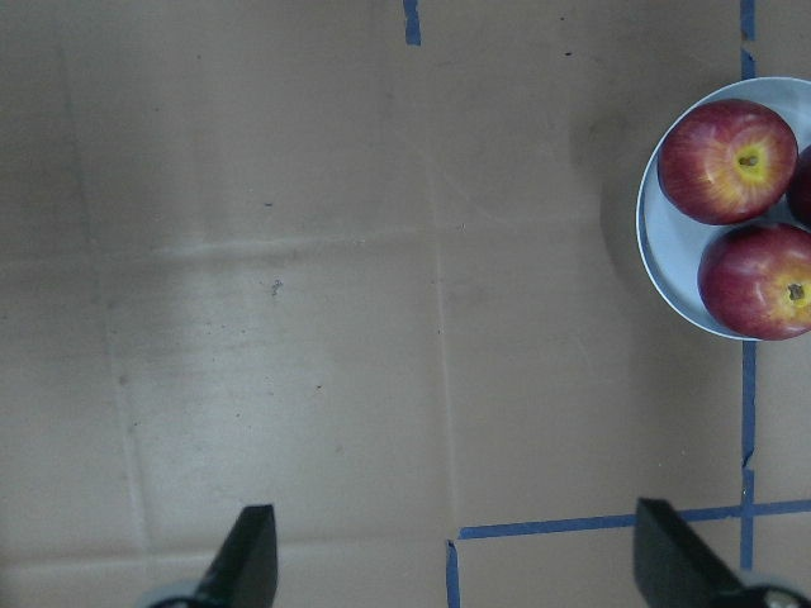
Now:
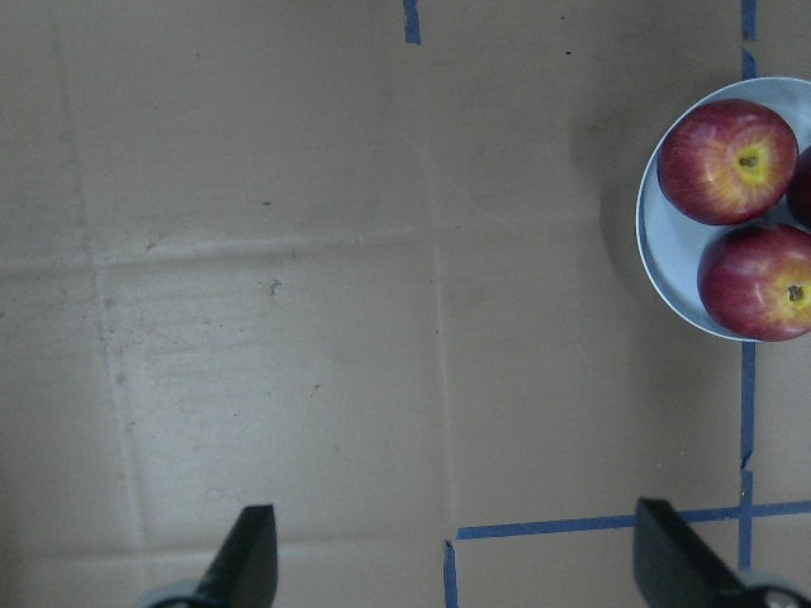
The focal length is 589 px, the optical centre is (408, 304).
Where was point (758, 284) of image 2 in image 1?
[758, 283]
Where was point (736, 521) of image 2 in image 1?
[738, 520]
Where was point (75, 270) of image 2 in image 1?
[77, 271]
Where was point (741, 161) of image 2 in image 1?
[741, 161]
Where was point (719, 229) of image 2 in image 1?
[719, 229]
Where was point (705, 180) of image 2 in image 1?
[705, 180]
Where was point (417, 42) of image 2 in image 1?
[418, 43]
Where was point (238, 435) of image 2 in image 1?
[240, 435]
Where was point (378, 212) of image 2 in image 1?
[379, 212]
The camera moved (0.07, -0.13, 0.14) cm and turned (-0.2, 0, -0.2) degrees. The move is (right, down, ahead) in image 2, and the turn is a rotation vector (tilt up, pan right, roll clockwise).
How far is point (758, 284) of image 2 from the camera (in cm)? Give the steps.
Match in image 1: (758, 283)
Lens distortion: small
Without the rotation = (758, 283) rotated by (0.2, 0, 0.2) degrees = (758, 282)
Disparity in y = 282 − 284 = -2 px, too small to triangulate
Depth ≈ 36.7 cm
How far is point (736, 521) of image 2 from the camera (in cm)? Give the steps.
Match in image 1: (738, 520)
Lens distortion: small
Without the rotation = (738, 520) rotated by (0.2, 0, 0.2) degrees = (737, 519)
Disparity in y = 519 − 521 = -2 px, too small to triangulate
Depth ≈ 46.0 cm
